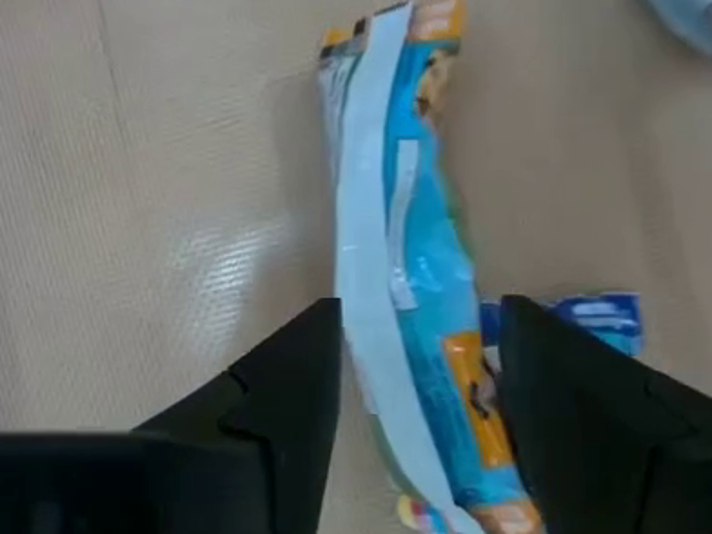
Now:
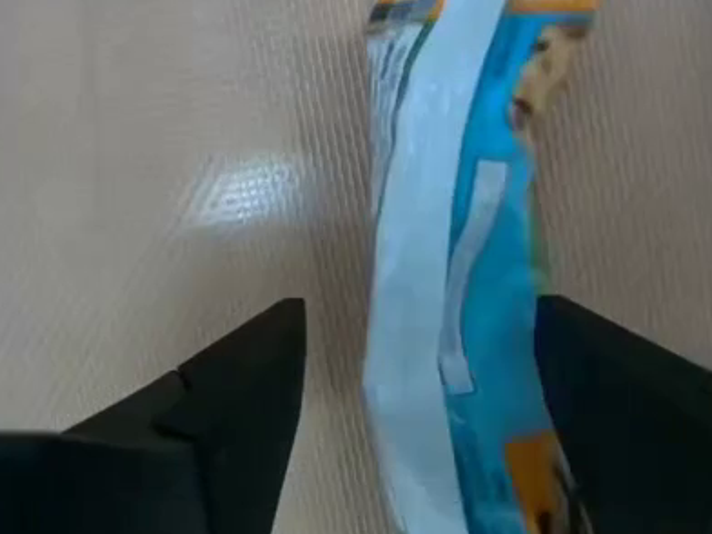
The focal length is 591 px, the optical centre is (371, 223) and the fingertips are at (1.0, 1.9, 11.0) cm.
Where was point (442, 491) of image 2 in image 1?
[399, 377]
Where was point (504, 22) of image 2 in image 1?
[405, 49]
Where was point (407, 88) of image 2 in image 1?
[347, 99]
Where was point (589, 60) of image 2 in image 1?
[467, 70]
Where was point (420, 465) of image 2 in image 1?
[381, 360]
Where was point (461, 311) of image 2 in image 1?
[402, 251]
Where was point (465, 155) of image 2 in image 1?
[388, 138]
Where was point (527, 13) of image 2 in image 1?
[421, 41]
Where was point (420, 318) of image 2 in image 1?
[371, 258]
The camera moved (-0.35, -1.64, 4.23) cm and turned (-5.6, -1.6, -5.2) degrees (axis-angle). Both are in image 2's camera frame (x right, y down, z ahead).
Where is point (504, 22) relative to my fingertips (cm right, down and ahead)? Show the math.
Match in image 1: (405, 49)
Lens distortion: small
With the camera's turn undone = (405, 49) rotated by (5.6, 1.6, 5.2) degrees = (442, -12)
Parallax in x = 442 - 504 = -62 px
Pixels from centre = 442 - 371 = 71 px
Depth = (focal length * move right - pixels from centre * move ahead) / parallax = (591 * (-0.35) - 71 * 4.23) / (-62) = (-206.85 - 300.33) / (-62) = -507.18 / (-62) = 8.2 cm
Right of the camera = (x - centre x) * depth / focal length = (504 - 371) * 8.2 / 591 = 1.8 cm
Down from the camera = (y - centre y) * depth / focal length = (22 - 223) * 8.2 / 591 = -2.8 cm
Offset = (right, down, depth) - fingertips = (1.8, -2.8, 8.2) - (1.0, 1.9, 11.0) = (0.8, -4.7, -2.8) cm
Between the fingers? no
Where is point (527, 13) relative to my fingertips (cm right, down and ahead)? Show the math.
Match in image 1: (421, 41)
Lens distortion: small
With the camera's turn undone = (421, 41) rotated by (5.6, 1.6, 5.2) degrees = (459, -19)
Parallax in x = 459 - 527 = -68 px
Pixels from centre = 459 - 371 = 88 px
Depth = (focal length * move right - pixels from centre * move ahead) / parallax = (591 * (-0.35) - 88 * 4.23) / (-68) = (-206.85 - 372.24) / (-68) = -579.09 / (-68) = 8.5 cm
Right of the camera = (x - centre x) * depth / focal length = (527 - 371) * 8.5 / 591 = 2.2 cm
Down from the camera = (y - centre y) * depth / focal length = (13 - 223) * 8.5 / 591 = -3.0 cm
Offset = (right, down, depth) - fingertips = (2.2, -3.0, 8.5) - (1.0, 1.9, 11.0) = (1.2, -4.9, -2.5) cm
Between the fingers? no
